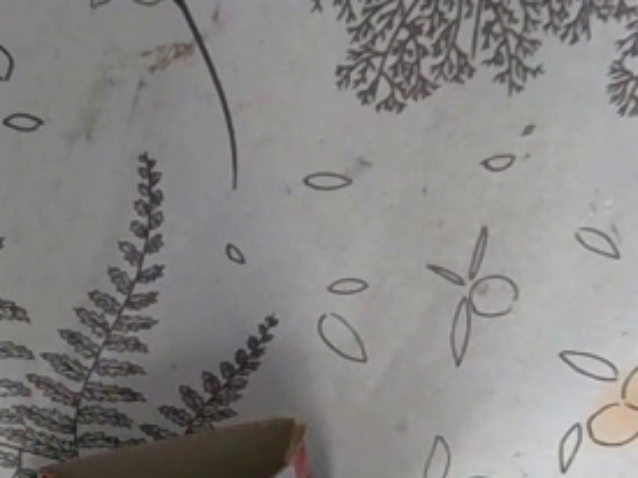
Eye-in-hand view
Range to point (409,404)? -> Approx. 0.144 m
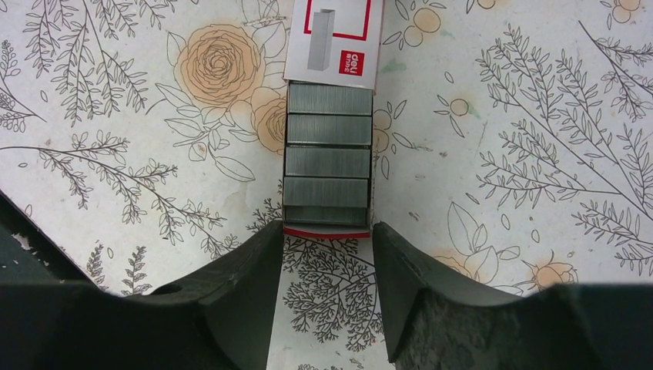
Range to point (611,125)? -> Approx. 0.153 m
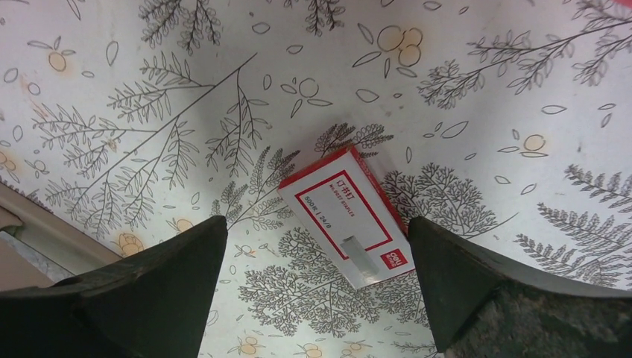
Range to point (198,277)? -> Approx. 0.113 m
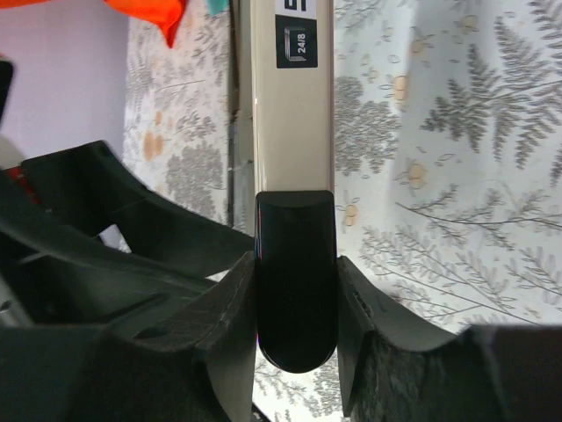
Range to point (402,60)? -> Approx. 0.246 m
